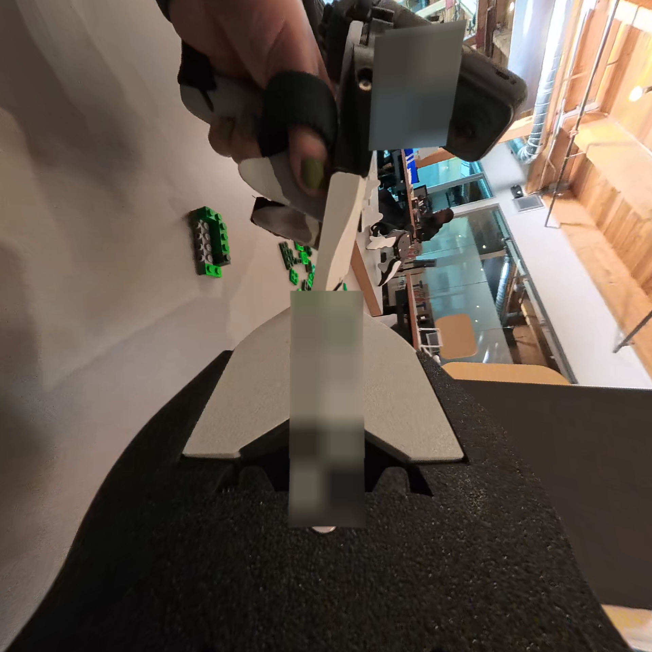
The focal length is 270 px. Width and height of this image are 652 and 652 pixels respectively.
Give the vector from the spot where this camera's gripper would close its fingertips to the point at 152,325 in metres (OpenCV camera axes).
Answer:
(-0.101, 0.009, 0.017)

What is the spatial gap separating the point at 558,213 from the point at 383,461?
624.5 cm

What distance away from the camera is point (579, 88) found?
145.19 inches

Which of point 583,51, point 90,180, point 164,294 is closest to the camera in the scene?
point 90,180

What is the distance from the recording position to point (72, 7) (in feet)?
0.465

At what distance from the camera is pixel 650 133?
3.098 metres

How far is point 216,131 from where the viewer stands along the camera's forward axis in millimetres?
154

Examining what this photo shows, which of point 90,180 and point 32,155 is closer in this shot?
point 32,155

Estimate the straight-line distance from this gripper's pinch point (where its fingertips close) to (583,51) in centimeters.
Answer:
576.8

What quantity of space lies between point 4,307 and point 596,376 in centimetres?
464.5

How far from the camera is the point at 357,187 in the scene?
11.6cm

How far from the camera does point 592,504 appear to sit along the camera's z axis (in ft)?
1.276

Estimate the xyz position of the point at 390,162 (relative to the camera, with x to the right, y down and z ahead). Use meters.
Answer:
(0.952, -2.424, 4.047)

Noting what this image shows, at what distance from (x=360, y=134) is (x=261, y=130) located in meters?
0.045

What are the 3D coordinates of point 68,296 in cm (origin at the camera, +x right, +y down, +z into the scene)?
(-11.6, -1.3, 12.4)

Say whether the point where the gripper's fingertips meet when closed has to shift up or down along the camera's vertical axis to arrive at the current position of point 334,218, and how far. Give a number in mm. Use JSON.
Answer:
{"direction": "up", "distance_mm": 37}

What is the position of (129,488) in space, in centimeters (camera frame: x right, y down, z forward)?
(-4.1, 3.4, 5.6)

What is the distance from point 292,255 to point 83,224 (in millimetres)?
229

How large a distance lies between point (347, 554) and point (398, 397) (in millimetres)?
41

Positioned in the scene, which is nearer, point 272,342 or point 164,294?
point 272,342

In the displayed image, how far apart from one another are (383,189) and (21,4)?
13.050 feet

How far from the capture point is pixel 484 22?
191.82 inches

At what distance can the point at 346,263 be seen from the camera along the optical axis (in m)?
0.130

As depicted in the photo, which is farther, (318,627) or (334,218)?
(334,218)

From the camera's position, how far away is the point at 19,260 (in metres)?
0.110

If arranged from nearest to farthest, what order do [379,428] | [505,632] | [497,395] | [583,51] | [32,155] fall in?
[505,632], [379,428], [32,155], [497,395], [583,51]

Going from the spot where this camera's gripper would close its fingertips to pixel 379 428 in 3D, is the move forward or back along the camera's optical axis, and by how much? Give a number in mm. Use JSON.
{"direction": "back", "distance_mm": 74}
